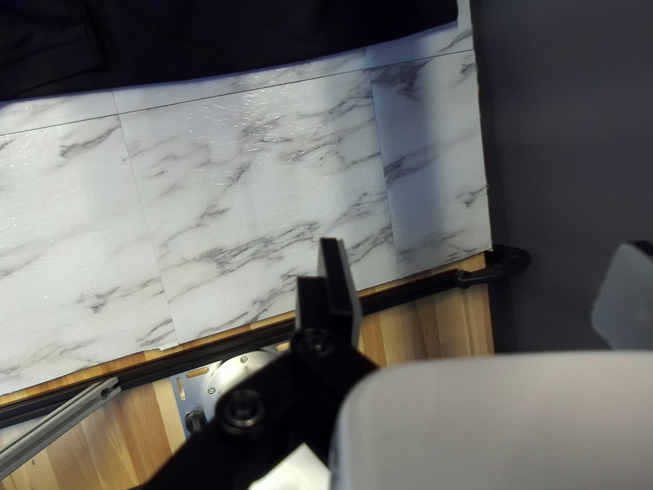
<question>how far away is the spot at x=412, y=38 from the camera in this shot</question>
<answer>61.7 cm</answer>
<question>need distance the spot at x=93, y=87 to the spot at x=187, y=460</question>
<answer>49.7 cm</answer>
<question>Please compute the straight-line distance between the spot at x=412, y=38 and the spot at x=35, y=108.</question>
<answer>45.0 cm</answer>
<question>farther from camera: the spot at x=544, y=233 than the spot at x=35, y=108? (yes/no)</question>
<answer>yes</answer>
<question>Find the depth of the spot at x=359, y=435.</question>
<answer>7.1 cm</answer>
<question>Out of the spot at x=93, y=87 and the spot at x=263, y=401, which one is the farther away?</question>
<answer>the spot at x=93, y=87</answer>
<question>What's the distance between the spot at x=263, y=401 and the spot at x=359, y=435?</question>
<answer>3.1 cm</answer>
